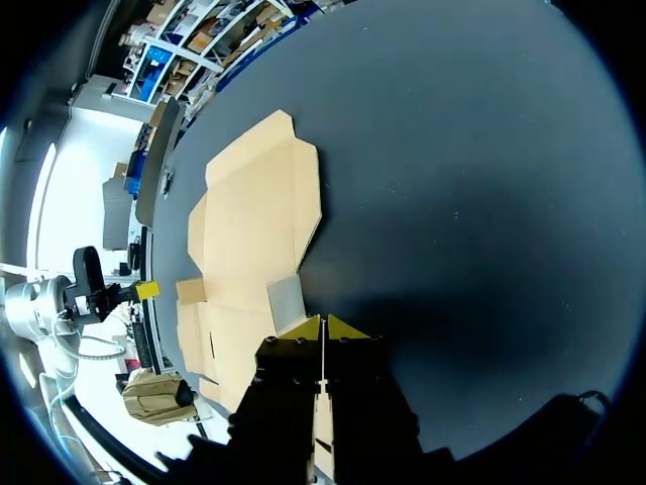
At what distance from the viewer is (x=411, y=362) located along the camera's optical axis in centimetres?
12.0

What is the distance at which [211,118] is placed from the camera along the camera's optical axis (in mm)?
368

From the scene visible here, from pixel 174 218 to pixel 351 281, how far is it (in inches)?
18.75

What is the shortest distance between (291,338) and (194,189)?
0.387 meters

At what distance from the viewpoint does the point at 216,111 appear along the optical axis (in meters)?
0.359

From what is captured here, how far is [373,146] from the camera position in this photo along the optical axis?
150mm

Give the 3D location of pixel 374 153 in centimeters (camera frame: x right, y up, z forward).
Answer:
(3.8, 6.8, 14.9)

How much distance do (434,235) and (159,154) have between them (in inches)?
85.22

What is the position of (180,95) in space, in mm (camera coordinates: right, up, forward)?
(-2120, 2152, 1987)

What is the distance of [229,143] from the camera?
28.5cm

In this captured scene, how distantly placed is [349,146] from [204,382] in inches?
15.76

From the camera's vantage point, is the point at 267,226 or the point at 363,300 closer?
the point at 363,300

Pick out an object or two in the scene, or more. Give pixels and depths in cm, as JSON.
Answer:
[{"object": "cardboard", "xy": [257, 216], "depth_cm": 21.8}]

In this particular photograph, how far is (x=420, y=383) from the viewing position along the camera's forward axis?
0.370 feet

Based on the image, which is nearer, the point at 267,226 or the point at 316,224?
the point at 316,224

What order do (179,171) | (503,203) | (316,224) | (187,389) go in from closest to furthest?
(503,203) → (316,224) → (179,171) → (187,389)

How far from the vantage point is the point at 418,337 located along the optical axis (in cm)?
12.0

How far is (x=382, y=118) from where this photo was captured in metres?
0.147
